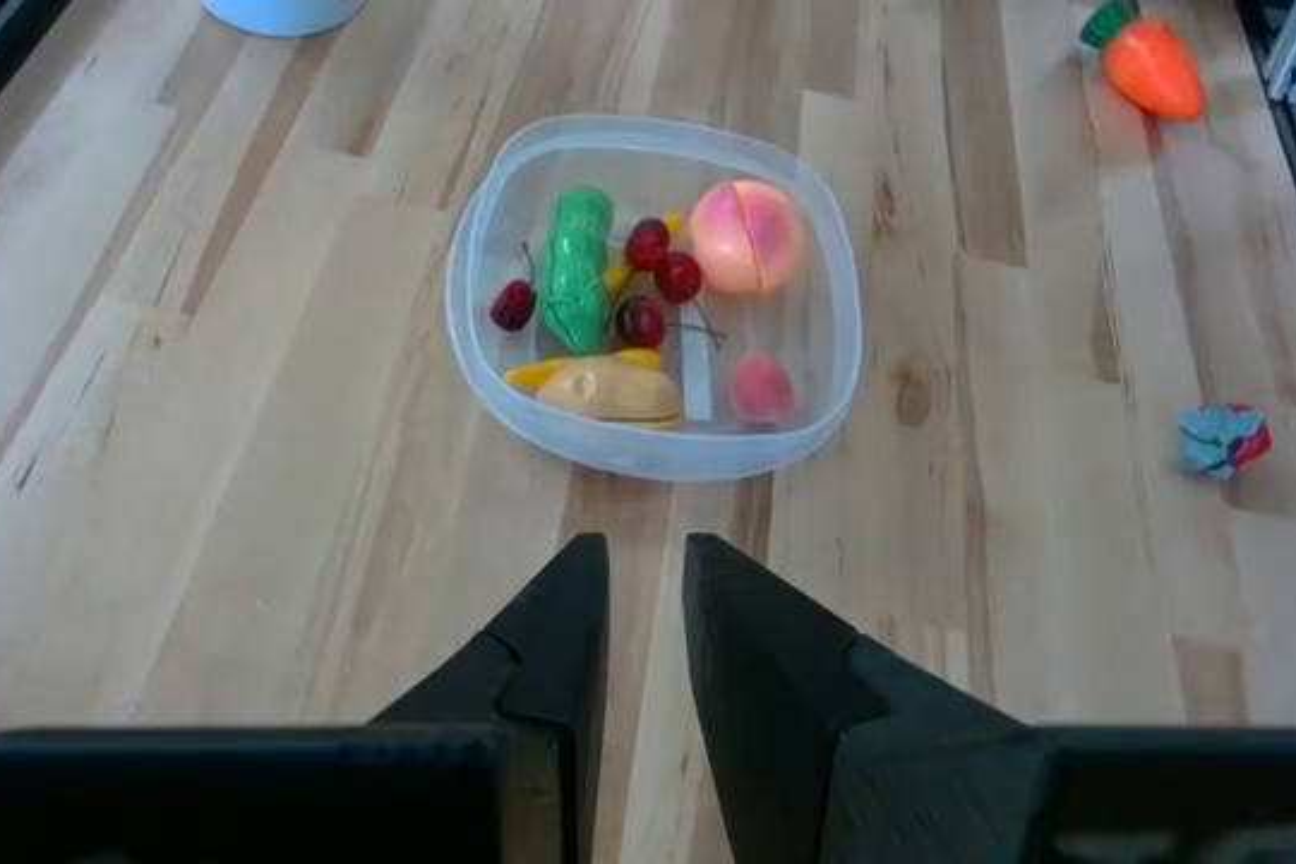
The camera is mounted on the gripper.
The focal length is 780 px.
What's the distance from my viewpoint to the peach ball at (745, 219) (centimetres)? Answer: The camera is 34.1 cm from the peach ball at (745, 219).
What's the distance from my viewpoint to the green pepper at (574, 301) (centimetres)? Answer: The camera is 32.9 cm from the green pepper at (574, 301).
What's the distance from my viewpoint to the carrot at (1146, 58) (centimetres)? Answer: The camera is 47.8 cm from the carrot at (1146, 58).
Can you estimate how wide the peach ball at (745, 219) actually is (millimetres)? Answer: About 50 mm across.
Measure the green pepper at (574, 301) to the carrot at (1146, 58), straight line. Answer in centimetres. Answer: They're about 42.2 cm apart.
